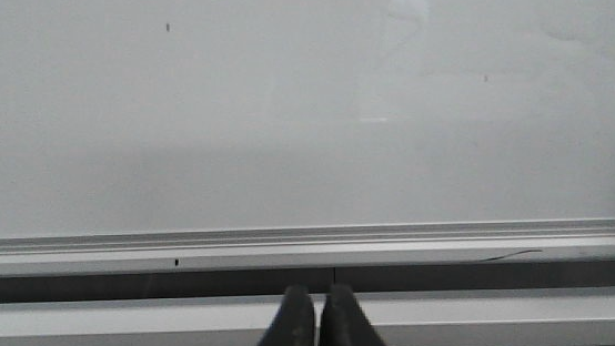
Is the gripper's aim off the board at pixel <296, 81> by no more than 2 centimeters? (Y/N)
N
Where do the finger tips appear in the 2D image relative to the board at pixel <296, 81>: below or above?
below
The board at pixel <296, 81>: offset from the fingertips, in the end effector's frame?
left by 0.6 centimeters, then up by 3.3 centimeters, then forward by 9.5 centimeters
